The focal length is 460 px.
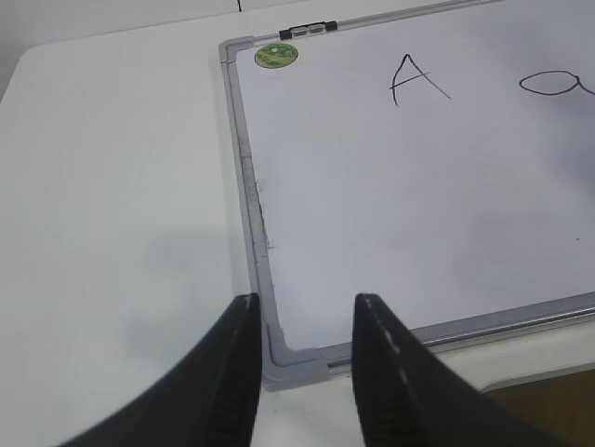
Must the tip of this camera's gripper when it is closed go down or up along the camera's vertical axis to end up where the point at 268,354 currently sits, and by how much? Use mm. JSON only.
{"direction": "down", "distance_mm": 64}

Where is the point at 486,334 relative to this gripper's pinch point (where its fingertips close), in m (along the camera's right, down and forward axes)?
(0.119, 0.049, 0.175)

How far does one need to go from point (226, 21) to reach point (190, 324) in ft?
1.47

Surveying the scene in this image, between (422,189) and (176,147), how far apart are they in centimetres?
24.8

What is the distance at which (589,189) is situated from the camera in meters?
0.37

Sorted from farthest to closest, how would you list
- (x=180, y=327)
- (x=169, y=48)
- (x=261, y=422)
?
(x=169, y=48) > (x=180, y=327) > (x=261, y=422)

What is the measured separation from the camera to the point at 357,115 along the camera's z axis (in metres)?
0.47

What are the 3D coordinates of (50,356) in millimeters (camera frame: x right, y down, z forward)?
(-175, 105, 327)

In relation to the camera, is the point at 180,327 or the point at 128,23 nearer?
the point at 180,327

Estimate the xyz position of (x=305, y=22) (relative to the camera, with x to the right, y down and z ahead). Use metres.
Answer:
(0.010, -0.243, 0.604)

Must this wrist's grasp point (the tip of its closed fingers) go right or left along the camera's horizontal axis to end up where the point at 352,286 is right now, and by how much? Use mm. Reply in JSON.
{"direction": "right", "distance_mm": 38}

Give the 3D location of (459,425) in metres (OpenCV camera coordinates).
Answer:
(0.023, 0.030, 0.065)

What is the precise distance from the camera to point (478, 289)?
0.32m

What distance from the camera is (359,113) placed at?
469mm

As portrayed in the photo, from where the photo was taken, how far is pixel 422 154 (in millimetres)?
418

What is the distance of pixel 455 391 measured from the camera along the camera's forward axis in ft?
0.25

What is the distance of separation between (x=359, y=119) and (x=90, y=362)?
31.8 centimetres

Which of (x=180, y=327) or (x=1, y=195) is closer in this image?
(x=180, y=327)

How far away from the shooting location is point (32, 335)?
34.0 centimetres

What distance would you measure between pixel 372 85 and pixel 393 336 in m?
0.44

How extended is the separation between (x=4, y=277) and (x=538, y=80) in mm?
531

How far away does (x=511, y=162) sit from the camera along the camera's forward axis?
40.0 centimetres

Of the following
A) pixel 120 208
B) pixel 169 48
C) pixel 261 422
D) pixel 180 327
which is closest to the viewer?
pixel 261 422

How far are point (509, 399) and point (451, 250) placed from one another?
0.11 metres

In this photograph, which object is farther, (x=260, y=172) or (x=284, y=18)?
(x=284, y=18)

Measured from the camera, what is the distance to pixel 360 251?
0.35 m

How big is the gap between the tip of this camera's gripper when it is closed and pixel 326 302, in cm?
21.1
